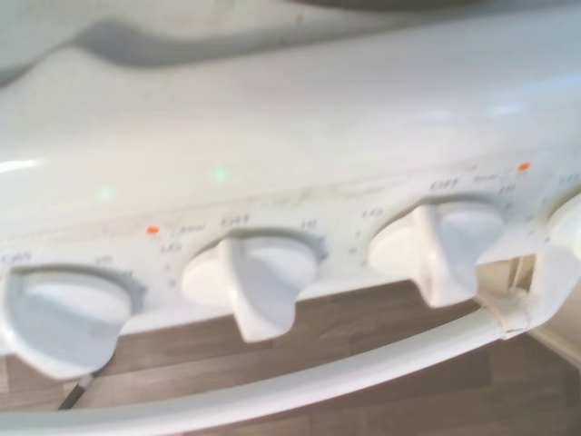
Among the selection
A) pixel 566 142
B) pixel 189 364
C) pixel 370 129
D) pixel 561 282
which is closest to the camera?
pixel 370 129

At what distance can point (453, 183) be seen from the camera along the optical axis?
0.597 feet

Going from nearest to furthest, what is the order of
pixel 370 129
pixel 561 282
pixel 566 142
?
pixel 370 129 → pixel 566 142 → pixel 561 282

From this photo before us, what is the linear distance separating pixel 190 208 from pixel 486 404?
105.9 cm

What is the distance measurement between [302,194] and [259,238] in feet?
0.073

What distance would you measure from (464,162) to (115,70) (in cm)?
10.6

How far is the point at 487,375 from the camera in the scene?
1080mm

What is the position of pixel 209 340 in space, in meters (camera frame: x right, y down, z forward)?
(-0.173, 0.232, 1.064)

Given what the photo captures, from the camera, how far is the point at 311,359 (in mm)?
1068

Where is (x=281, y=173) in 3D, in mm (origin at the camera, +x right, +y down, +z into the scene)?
(-5, -14, 157)

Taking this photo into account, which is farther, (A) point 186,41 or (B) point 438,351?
(B) point 438,351

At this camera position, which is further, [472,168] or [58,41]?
[472,168]

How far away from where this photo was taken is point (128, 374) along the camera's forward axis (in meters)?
1.049

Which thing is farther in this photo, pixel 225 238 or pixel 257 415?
pixel 257 415

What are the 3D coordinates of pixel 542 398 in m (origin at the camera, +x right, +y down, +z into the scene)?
(0.483, 0.350, 1.086)

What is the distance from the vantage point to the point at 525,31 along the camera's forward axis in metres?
0.151

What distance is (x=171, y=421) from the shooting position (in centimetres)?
28.2

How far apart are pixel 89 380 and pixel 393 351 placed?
89.2cm

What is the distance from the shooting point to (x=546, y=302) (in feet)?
0.944

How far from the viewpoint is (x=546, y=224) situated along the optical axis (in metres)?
0.221

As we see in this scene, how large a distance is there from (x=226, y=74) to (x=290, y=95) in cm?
1.8

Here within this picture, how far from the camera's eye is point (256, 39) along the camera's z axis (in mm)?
158

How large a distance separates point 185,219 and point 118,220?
0.066ft
